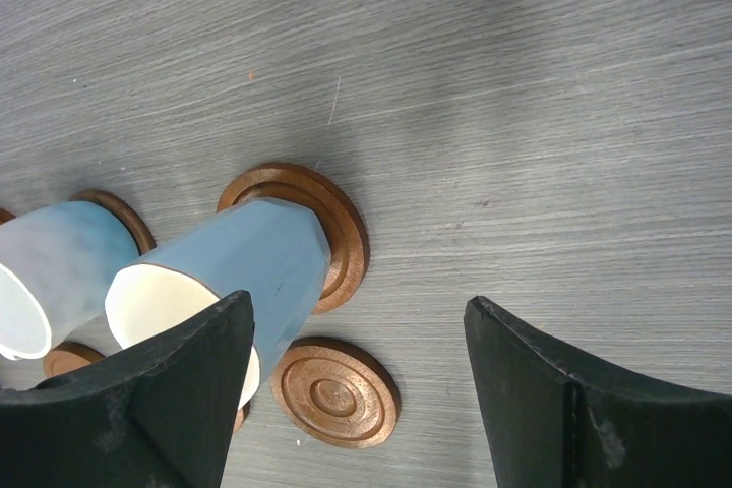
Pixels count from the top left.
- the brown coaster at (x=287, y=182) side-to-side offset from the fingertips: left by 5 centimeters
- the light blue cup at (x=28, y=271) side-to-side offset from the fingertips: left by 20 centimeters
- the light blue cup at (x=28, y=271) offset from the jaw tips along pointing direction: 8 centimeters
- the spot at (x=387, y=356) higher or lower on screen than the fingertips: lower
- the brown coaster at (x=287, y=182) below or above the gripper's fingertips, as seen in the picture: above
